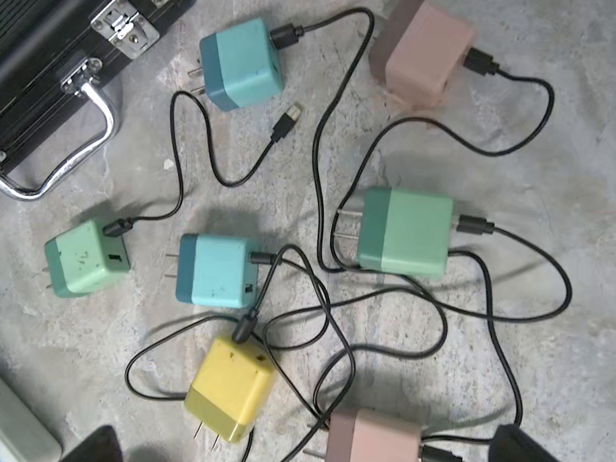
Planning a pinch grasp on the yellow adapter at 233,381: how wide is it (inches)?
1.7 inches.
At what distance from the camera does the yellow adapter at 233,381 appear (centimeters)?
21.7 centimeters.
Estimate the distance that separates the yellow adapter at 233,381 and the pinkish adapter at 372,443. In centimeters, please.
8.3 centimeters.
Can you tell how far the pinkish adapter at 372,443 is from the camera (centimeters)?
19.1 centimeters.
